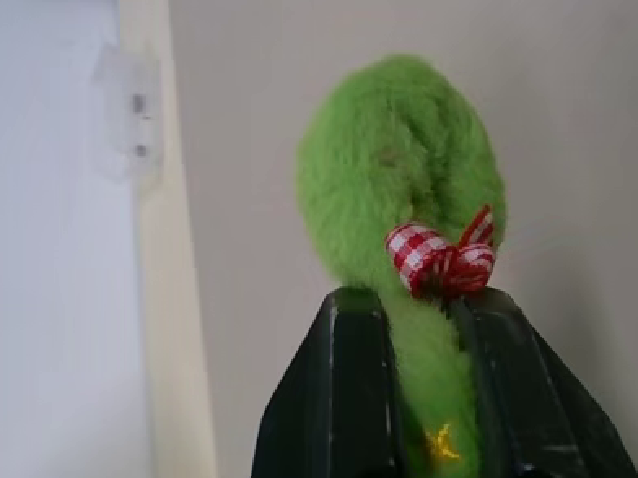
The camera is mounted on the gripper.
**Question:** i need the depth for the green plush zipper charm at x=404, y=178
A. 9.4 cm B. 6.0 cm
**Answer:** A. 9.4 cm

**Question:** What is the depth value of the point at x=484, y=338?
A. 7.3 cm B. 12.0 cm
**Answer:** A. 7.3 cm

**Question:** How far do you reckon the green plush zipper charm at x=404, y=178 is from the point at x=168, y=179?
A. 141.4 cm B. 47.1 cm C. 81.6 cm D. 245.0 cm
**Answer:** B. 47.1 cm

